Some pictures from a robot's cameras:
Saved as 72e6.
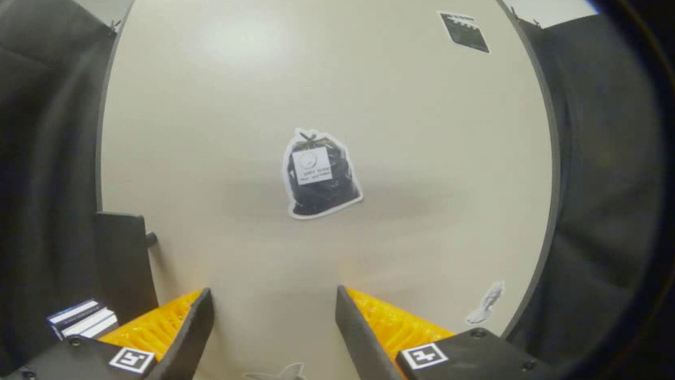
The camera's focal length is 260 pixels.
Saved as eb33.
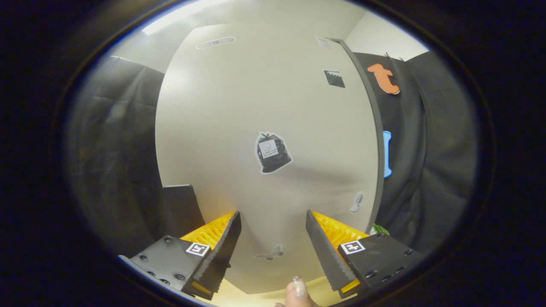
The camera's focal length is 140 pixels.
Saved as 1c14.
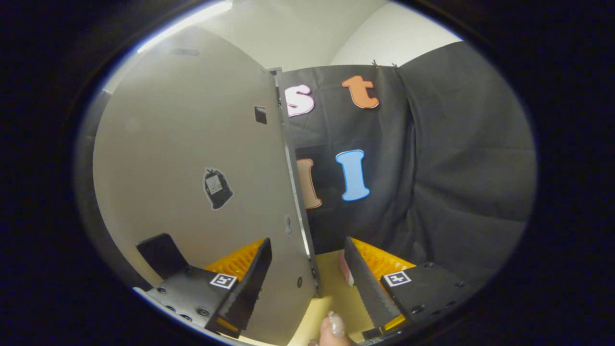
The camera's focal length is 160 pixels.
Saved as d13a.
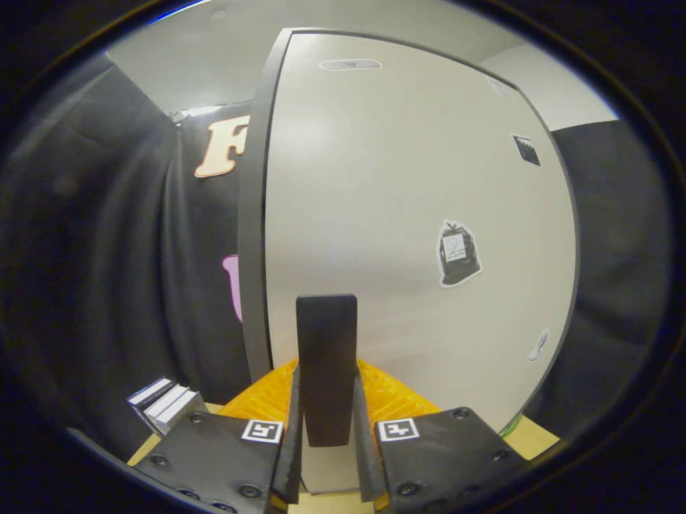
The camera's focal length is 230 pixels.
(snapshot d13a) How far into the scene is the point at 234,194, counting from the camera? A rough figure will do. 600mm.
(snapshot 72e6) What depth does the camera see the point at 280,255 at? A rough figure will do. 155mm.
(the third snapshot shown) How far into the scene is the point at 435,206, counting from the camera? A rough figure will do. 648mm.
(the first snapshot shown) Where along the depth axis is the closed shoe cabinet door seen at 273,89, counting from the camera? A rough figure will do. 161mm.
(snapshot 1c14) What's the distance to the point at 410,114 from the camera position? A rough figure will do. 683mm.
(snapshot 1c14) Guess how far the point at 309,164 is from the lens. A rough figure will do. 791mm.
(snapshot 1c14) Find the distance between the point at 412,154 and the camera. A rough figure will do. 737mm.
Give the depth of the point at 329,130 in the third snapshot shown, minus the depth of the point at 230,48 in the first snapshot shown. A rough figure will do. 609mm.
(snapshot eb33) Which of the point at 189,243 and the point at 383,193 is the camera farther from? The point at 383,193.
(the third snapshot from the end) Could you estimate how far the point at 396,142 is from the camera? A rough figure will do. 556mm.
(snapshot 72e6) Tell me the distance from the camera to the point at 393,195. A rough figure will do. 167mm.
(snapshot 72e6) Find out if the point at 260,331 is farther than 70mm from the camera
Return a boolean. True
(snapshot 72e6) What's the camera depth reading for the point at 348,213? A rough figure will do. 163mm.
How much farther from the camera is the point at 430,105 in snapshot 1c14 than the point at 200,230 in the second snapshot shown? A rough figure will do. 457mm.
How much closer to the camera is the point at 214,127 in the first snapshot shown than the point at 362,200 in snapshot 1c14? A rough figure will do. 673mm.
